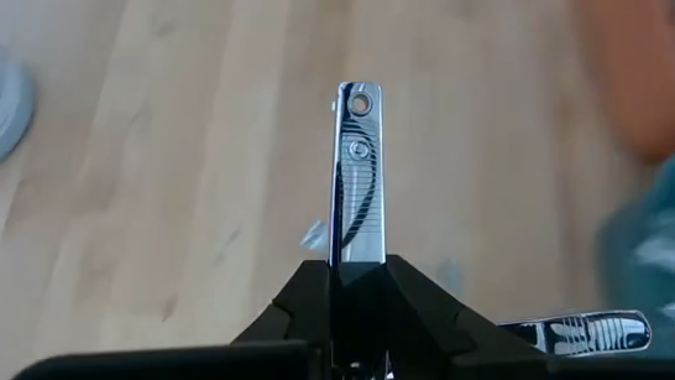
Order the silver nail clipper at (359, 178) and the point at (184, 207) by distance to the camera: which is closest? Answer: The silver nail clipper at (359, 178) is closer.
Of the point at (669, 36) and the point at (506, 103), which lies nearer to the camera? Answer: Should be the point at (669, 36).
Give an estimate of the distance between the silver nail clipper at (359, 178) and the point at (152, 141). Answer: Estimated: 23.0 cm.
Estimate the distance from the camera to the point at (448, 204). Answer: 25.1 cm from the camera.
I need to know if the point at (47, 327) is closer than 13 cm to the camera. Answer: no
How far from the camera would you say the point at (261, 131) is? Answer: It's about 27.8 cm away.
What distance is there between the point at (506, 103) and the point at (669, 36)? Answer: I get 8.8 cm.
